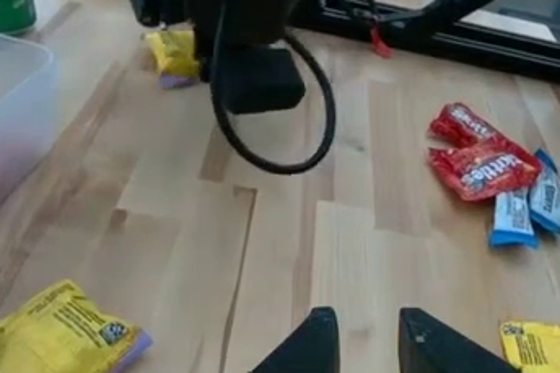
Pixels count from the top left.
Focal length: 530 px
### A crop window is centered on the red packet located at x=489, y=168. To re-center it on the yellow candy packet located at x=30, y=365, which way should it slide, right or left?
left

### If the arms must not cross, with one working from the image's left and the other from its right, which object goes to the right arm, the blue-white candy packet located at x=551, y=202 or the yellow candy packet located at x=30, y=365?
the blue-white candy packet

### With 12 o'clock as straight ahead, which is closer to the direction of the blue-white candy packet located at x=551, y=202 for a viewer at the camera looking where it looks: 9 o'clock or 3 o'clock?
3 o'clock

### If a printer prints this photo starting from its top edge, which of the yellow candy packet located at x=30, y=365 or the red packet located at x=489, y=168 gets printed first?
the red packet

